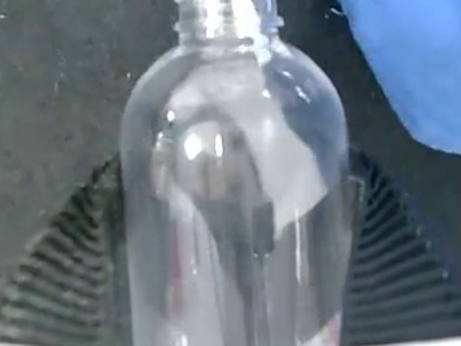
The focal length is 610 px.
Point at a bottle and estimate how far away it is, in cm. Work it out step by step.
Position in the image: (234, 136)
Endpoints: (124, 194), (347, 180)
Apparent size = sqrt((347 - 124)**2 + (194 - 180)**2) = 223 px
True size ~ 4.2 cm
Distance = focal length * true size / apparent size = 610 * 4.2 / 223 = 11.5 cm
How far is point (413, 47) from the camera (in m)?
0.11
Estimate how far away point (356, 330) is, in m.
0.09
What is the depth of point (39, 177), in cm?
14.3
